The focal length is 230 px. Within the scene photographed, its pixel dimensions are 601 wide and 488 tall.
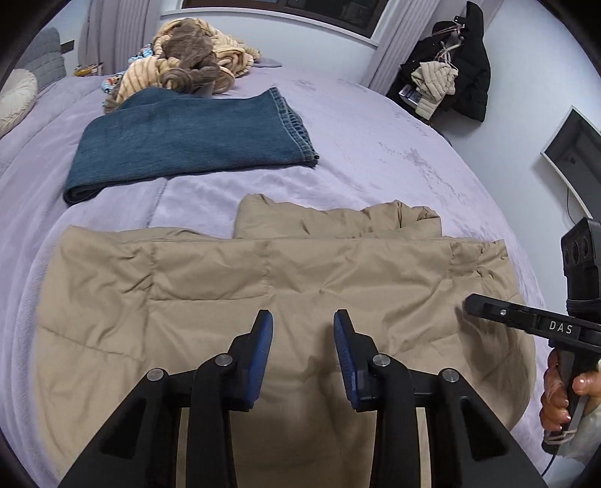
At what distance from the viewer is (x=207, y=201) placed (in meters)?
0.27

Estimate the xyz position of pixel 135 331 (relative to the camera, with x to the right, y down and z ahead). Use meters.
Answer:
(-0.125, 0.057, 0.135)

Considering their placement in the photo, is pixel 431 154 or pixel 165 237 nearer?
pixel 165 237

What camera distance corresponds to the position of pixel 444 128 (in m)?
1.44

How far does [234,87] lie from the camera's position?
56.1cm

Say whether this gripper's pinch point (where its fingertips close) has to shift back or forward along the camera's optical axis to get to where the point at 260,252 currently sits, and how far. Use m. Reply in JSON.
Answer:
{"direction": "forward", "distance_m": 0.045}

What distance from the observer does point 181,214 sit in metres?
0.25

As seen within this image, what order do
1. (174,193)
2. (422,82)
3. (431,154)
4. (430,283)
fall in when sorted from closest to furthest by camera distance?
(430,283), (174,193), (431,154), (422,82)

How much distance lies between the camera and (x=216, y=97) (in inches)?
19.30

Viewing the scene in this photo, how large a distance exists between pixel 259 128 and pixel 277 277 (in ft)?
1.02

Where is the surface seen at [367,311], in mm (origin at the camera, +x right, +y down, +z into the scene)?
(50, 42, 165)

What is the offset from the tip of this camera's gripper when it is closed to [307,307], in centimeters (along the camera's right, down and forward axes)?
(0.5, 0.2, 3.3)

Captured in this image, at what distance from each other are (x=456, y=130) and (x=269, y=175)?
1.84 metres

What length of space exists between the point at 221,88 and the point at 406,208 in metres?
0.58

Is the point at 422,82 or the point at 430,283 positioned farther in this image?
the point at 422,82

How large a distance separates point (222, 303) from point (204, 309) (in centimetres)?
1.4

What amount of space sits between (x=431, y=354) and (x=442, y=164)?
68.7 cm

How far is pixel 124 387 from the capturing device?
0.11 m

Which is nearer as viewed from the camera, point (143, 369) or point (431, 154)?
point (143, 369)

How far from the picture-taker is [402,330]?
0.17 m

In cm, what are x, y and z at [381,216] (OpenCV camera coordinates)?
(9.8, -4.9, 27.2)

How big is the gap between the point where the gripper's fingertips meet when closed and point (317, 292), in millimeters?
44

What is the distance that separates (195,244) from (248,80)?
75.6 centimetres

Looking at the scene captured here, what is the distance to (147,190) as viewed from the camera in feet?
0.83

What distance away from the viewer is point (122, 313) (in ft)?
0.44

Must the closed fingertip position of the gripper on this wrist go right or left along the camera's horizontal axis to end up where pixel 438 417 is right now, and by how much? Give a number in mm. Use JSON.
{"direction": "right", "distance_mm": 44}

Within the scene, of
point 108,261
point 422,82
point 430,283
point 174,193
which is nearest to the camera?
point 108,261
